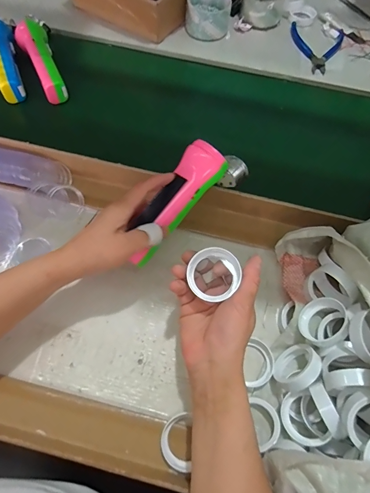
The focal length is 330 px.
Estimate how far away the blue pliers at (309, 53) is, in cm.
63.5
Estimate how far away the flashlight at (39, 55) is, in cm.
56.3
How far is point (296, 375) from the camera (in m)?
0.354
